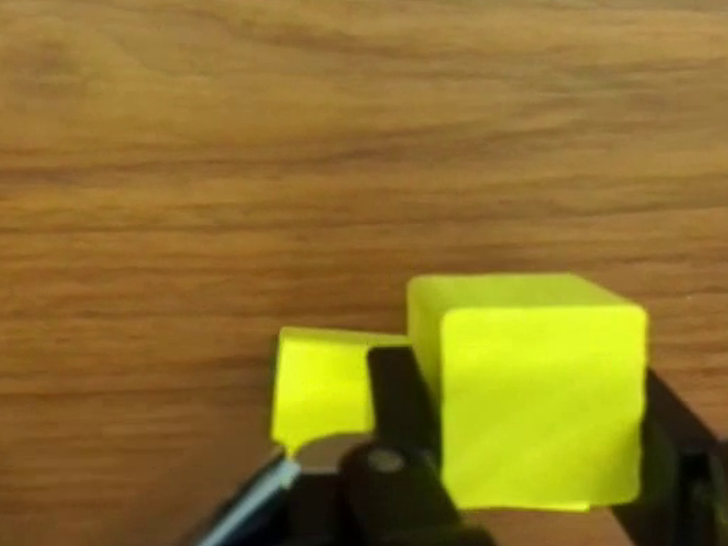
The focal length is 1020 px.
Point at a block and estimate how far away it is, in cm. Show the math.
Position in the image: (528, 337)
Endpoints: (432, 391), (644, 391)
Apparent size = 644 - 432 = 212 px
Real size ~ 3.1 cm
Depth = focal length * real size / apparent size = 1020 * 3.1 / 212 = 14.9 cm
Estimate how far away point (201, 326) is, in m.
0.23
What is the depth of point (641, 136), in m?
0.23
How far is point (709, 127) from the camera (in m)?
0.23
